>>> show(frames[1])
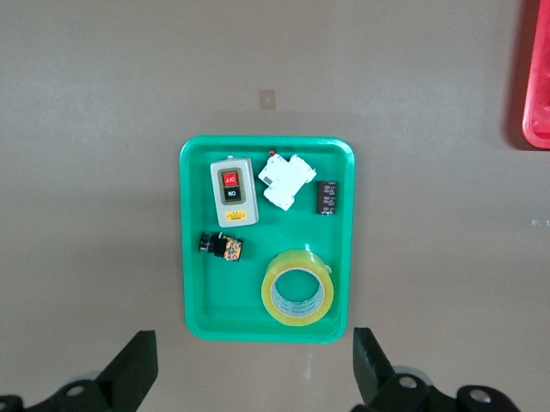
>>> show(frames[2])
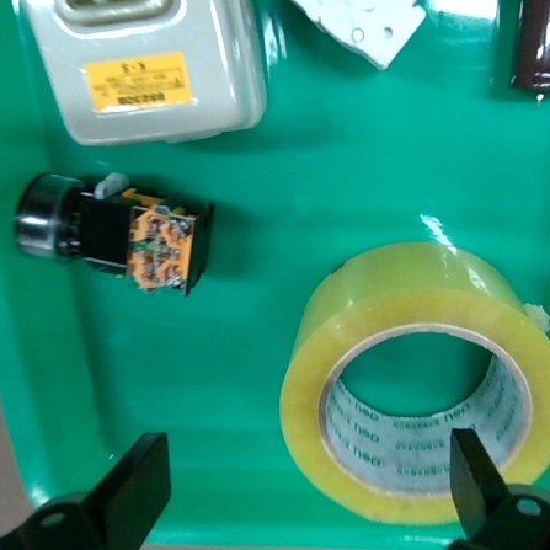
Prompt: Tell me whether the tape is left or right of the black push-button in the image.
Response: right

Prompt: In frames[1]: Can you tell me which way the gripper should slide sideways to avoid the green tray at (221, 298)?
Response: right

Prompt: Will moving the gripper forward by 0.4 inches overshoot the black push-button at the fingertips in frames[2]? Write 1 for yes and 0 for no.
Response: 0

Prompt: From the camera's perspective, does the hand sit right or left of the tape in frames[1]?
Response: left

